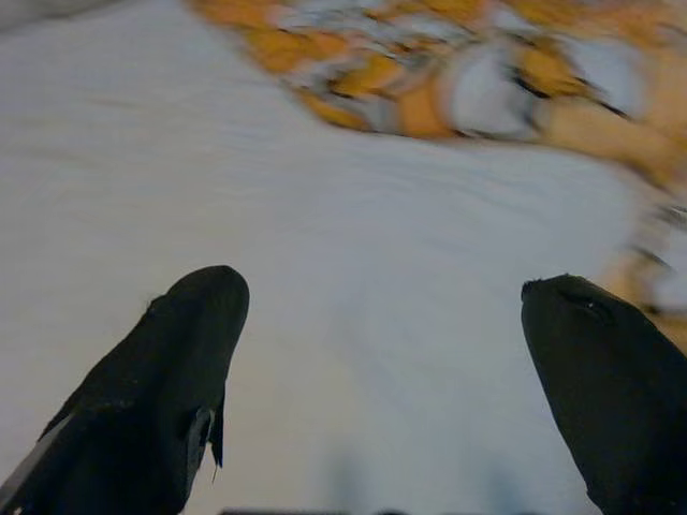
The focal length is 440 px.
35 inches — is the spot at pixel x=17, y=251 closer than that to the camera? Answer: yes
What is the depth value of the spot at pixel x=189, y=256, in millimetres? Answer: About 370 millimetres.
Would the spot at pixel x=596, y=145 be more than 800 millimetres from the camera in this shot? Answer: no
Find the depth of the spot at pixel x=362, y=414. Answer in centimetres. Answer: The depth is 26.7 centimetres.
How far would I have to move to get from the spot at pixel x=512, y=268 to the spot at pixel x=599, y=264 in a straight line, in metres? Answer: ~0.061 metres
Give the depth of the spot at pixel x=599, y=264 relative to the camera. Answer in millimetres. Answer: Estimated at 321 millimetres.
